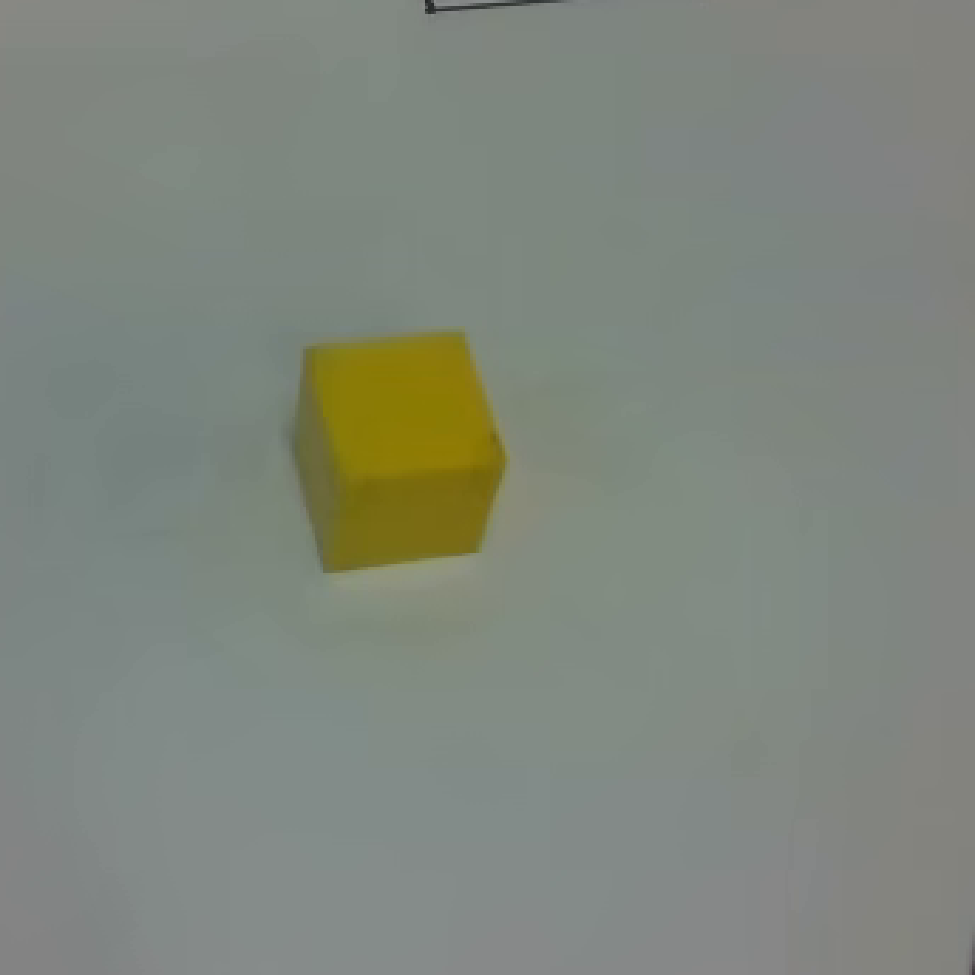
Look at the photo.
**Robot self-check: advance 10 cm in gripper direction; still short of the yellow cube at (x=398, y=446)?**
Yep

